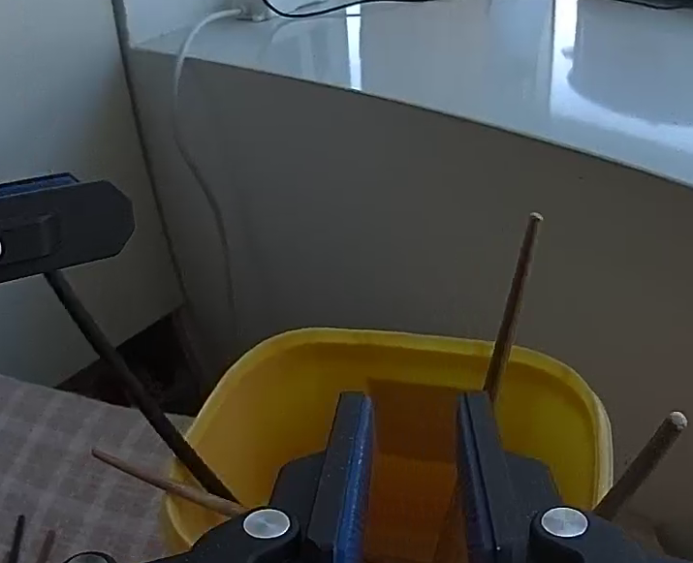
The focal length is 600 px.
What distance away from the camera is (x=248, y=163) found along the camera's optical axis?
18.02 inches

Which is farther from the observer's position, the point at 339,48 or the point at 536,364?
the point at 339,48

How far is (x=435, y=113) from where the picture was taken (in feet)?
1.010

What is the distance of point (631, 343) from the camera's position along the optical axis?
0.280 metres

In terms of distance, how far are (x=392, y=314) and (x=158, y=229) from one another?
13.88 inches

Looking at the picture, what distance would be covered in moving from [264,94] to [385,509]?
28.4cm

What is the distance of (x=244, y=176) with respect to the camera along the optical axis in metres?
0.469

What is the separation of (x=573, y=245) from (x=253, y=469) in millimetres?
184

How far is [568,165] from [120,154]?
471 mm

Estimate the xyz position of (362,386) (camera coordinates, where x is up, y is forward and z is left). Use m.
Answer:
(-0.044, 0.251, -0.006)

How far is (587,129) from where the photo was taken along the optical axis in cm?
27.7

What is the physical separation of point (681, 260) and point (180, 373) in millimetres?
677

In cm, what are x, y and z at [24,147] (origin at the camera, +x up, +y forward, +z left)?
(12.2, 50.0, 31.0)

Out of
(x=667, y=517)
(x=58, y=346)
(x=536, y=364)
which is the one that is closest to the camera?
(x=536, y=364)

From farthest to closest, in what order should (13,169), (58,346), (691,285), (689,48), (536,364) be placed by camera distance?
1. (58,346)
2. (13,169)
3. (689,48)
4. (691,285)
5. (536,364)

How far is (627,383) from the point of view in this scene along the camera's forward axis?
0.292 metres

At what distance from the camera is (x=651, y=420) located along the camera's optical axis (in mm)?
290

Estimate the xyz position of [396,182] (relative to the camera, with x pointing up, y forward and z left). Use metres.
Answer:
(0.058, 0.350, -0.029)

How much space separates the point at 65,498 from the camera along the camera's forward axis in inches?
13.39

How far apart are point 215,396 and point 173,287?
0.502 meters

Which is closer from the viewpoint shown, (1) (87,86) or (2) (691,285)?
(2) (691,285)

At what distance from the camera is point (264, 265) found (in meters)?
0.511

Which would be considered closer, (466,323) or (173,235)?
(466,323)
